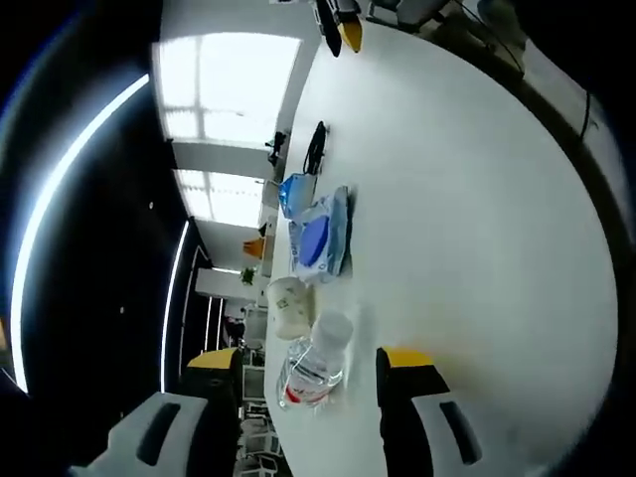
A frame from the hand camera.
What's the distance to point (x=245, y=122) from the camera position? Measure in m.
Approximately 2.40 m
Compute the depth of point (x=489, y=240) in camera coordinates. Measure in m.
Approximately 0.08 m
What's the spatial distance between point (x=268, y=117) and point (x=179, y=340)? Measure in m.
Approximately 5.57 m
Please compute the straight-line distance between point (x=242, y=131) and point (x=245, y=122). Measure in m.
Approximately 0.18 m
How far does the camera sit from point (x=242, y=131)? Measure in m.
Approximately 2.55 m
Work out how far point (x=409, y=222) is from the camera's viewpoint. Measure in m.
Approximately 0.14 m
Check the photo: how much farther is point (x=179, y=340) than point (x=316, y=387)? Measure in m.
Approximately 4.32 m
